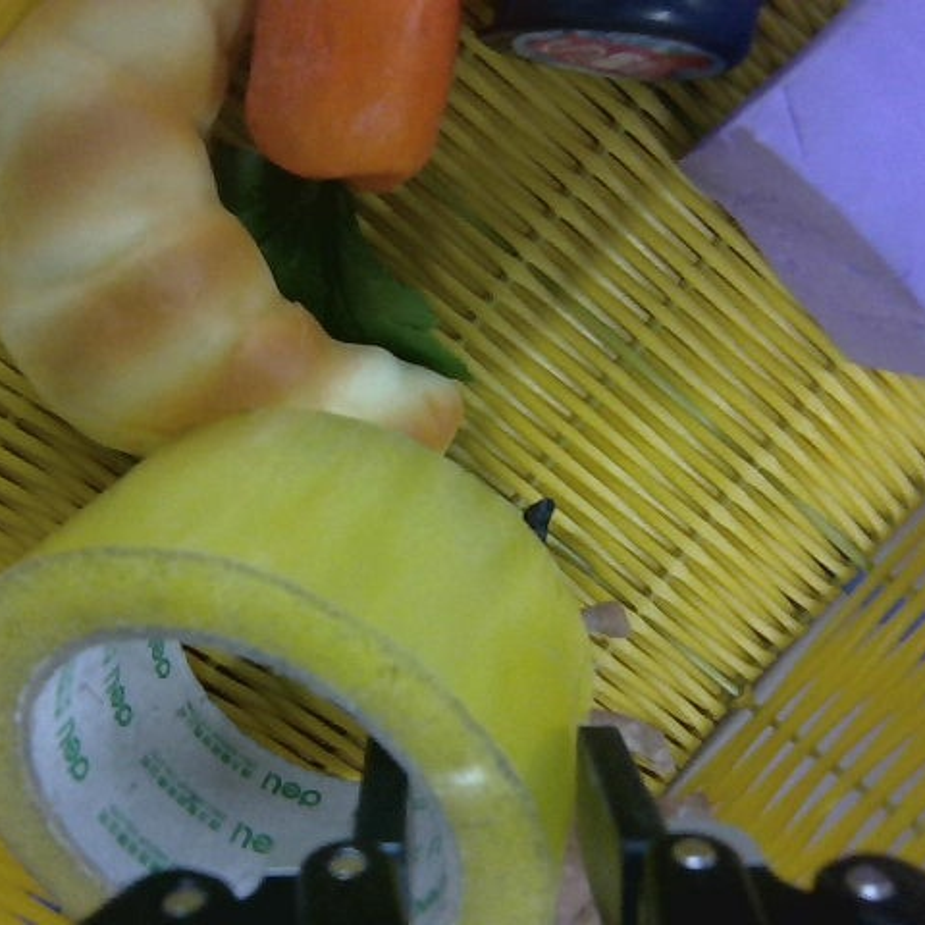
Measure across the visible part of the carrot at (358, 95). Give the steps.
Real size ≈ 3.7 cm
Opposite edges: (245, 95), (448, 95)
Size in pixels = 448 - 245 = 203 px
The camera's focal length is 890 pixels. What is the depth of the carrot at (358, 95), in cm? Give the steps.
Distance from the camera = focal length · real size / size in pixels = 890 · 3.7 / 203 = 16.2 cm
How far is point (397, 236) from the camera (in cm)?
19.4
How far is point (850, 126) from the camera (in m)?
0.139
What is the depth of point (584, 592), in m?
0.214
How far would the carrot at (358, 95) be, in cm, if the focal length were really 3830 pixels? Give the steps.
Distance from the camera = focal length · real size / size in pixels = 3830 · 3.7 / 203 = 69.8 cm
